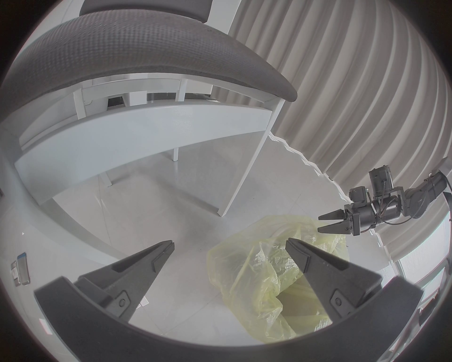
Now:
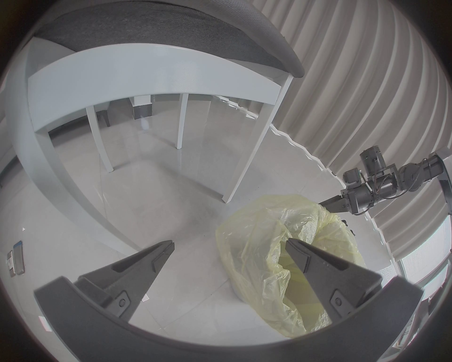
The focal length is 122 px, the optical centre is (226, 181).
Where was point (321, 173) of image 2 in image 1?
[318, 179]
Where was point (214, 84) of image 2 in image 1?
[197, 133]
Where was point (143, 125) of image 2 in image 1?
hidden
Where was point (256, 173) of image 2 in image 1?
[252, 183]
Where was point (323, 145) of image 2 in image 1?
[321, 149]
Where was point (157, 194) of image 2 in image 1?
[155, 208]
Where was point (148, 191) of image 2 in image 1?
[146, 206]
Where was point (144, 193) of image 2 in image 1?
[143, 208]
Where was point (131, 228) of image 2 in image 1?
[131, 243]
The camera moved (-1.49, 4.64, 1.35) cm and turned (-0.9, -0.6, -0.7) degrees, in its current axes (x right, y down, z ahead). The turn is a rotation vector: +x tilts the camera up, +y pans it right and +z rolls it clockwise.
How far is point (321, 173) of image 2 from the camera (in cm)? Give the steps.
Same point in image 1: (318, 179)
Lens distortion: too large to triangulate
Depth ≈ 94.0 cm
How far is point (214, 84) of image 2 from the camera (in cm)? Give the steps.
Same point in image 1: (197, 133)
Lens distortion: too large to triangulate
Depth ≈ 10.1 cm
